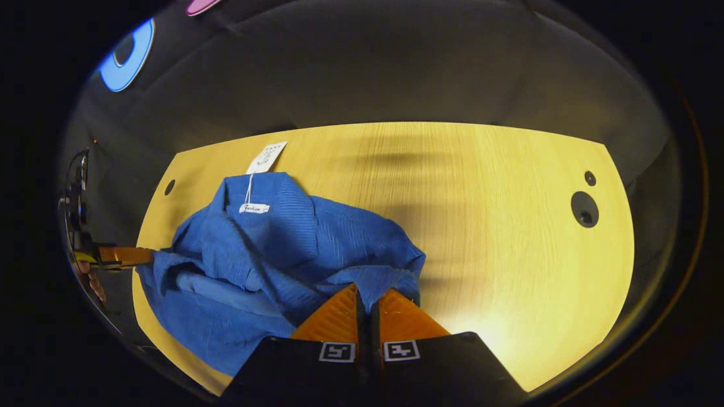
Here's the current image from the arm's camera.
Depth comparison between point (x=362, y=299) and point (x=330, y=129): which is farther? point (x=330, y=129)
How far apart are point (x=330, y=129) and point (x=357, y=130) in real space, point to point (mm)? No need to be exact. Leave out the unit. 46
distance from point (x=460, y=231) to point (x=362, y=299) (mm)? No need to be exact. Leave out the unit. 121
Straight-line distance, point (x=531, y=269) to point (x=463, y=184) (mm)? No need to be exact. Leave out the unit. 129
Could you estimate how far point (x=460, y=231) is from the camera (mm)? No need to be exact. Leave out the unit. 182
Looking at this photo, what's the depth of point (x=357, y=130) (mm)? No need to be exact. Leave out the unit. 287
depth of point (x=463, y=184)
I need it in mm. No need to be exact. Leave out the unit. 205
